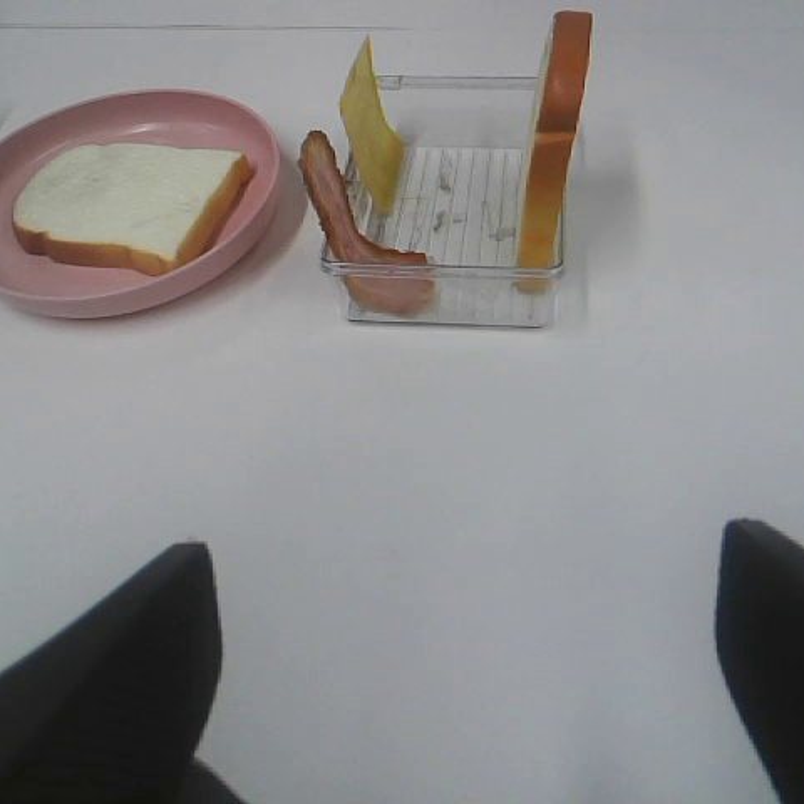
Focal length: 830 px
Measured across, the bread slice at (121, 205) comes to 0.132 m.
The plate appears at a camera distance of 0.600 m.
